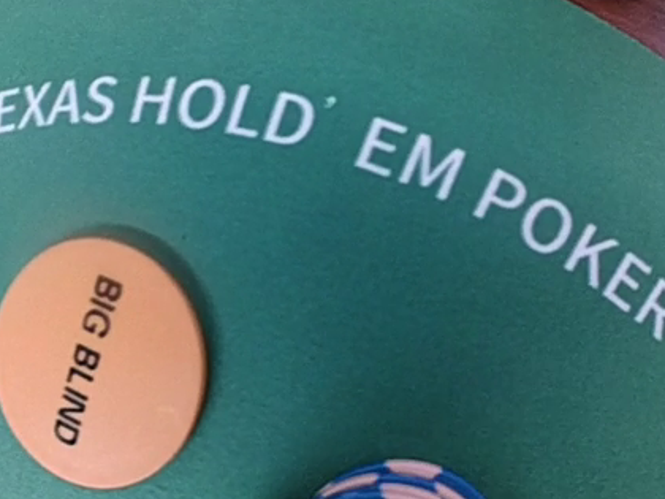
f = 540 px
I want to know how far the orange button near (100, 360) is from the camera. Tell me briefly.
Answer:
Approximately 9.6 centimeters.
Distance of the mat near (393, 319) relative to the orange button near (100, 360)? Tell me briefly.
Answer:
5.7 centimeters
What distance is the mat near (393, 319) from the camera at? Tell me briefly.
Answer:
Close to 9.6 centimeters.
